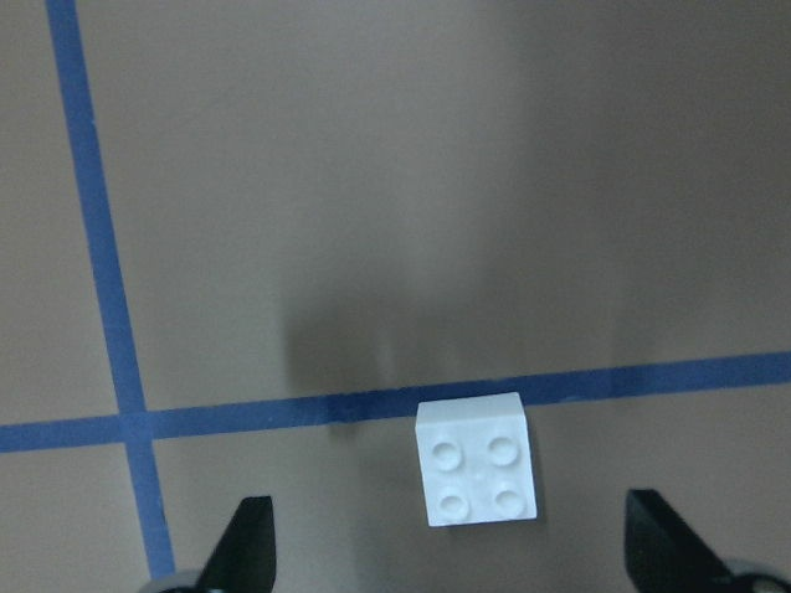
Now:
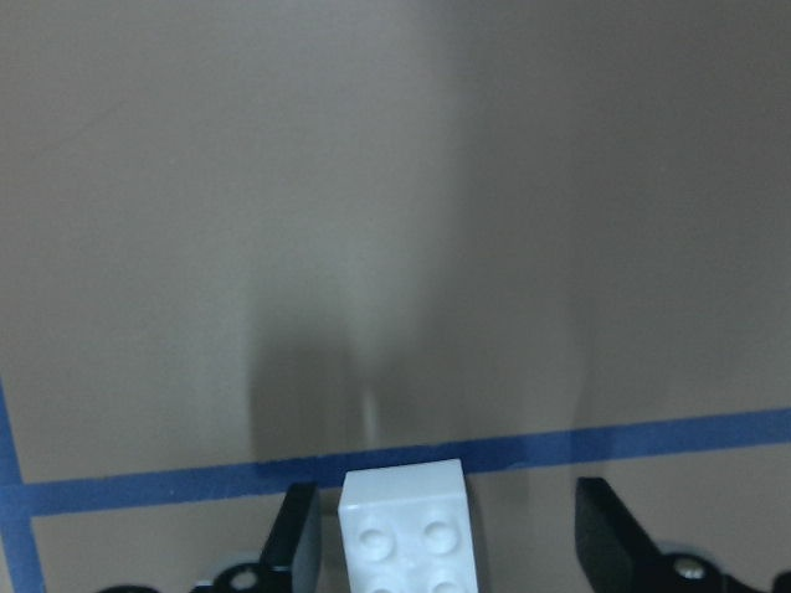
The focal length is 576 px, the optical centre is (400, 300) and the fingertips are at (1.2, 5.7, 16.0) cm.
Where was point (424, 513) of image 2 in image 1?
[488, 430]
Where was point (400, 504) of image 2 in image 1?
[468, 423]
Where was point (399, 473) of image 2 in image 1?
[466, 402]
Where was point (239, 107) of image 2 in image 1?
[329, 88]
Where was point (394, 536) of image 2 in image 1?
[462, 450]
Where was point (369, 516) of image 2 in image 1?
[441, 432]
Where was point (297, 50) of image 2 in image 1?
[379, 38]
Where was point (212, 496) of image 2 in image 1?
[305, 423]
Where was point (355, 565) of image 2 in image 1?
[429, 474]
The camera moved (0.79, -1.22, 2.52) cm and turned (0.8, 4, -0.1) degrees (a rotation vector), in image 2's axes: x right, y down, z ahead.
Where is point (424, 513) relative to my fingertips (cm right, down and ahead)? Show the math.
Match in image 1: (488, 430)
Lens distortion: small
Corrected for the turn = (488, 430) rotated by (-0.8, -4, 0.1) degrees = (447, 438)
Parallax in y = 438 - 513 = -75 px
Pixels from centre = 438 - 300 = 138 px
Depth = (focal length * move down - pixels from centre * move ahead) / parallax = (576 * (-1.22) - 138 * 2.52) / (-75) = (-702.72 - 347.76) / (-75) = -1050.48 / (-75) = 14.0 cm
Right of the camera = (x - centre x) * depth / focal length = (424 - 400) * 14.0 / 576 = 0.6 cm
Down from the camera = (y - centre y) * depth / focal length = (513 - 300) * 14.0 / 576 = 5.2 cm
Offset = (right, down, depth) - fingertips = (0.6, 5.2, 14.0) - (1.2, 5.7, 16.0) = (-0.6, -0.5, -2.0) cm
Between the fingers? yes
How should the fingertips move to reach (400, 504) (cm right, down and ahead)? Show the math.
Match in image 1: (468, 423)
Lens distortion: small
Corrected for the turn = (468, 423) rotated by (-0.8, -4, 0.1) degrees = (427, 431)
Parallax in y = 431 - 504 = -73 px
Pixels from centre = 431 - 300 = 131 px
Depth = (focal length * move down - pixels from centre * move ahead) / parallax = (576 * (-1.22) - 131 * 2.52) / (-73) = (-702.72 - 330.12) / (-73) = -1032.84 / (-73) = 14.1 cm
Right of the camera = (x - centre x) * depth / focal length = (400 - 400) * 14.1 / 576 = 0.0 cm
Down from the camera = (y - centre y) * depth / focal length = (504 - 300) * 14.1 / 576 = 5.0 cm
Offset = (right, down, depth) - fingertips = (0.0, 5.0, 14.1) - (1.2, 5.7, 16.0) = (-1.2, -0.7, -1.9) cm
Between the fingers? yes
